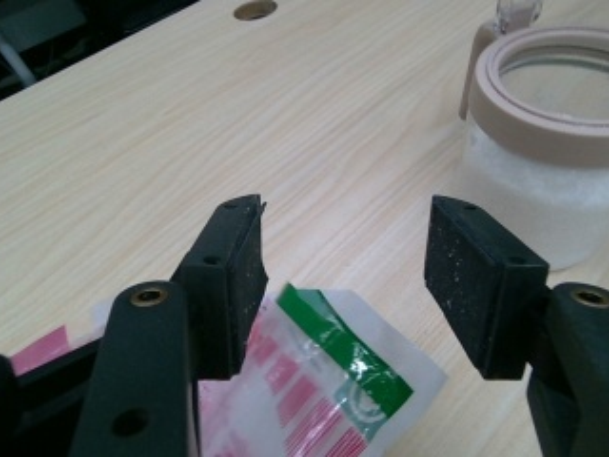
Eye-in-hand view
Camera distance of the surface at (2,288)? The camera is 10.4 in from the surface at (2,288).
Checking: how far is the surface at (387,176) from the surface at (421,278)? approx 3.2 in
How far from the camera would you say the surface at (381,221) is? The depth is 9.8 in.
